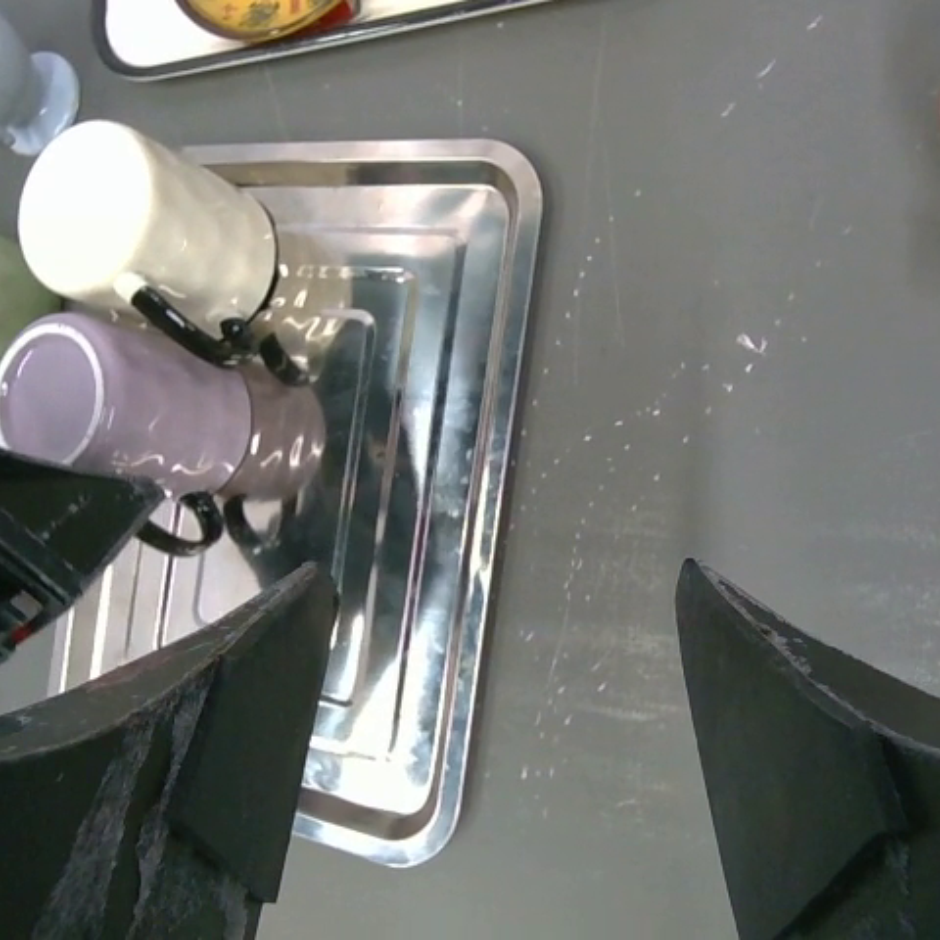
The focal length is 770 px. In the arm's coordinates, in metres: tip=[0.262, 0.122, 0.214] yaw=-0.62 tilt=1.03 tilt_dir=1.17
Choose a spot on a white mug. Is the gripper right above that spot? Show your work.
White mug: at (145, 228)
Spot straight below the gripper: (666, 573)
Error right in the image ≈ -0.214 m
Error up in the image ≈ 0.151 m
Image right, in the arm's axes = (cos(yaw), sin(yaw)) = (cos(-0.62), sin(-0.62)) = (0.814, -0.581)
Image up, in the arm's axes = (-sin(yaw), cos(yaw)) = (0.581, 0.814)
Move = error right · image right + error up · image up = -0.214 · (0.814, -0.581) + 0.151 · (0.581, 0.814) = (-0.086, 0.247) m
Goal = tip + move = (0.262, 0.122) + (-0.086, 0.247) = (0.176, 0.369) m
Distance to move = √((-0.086)² + 0.247²) = 0.262 m
Lined up (within 0.02 m)? 0.262 ≥ 0.02, so no
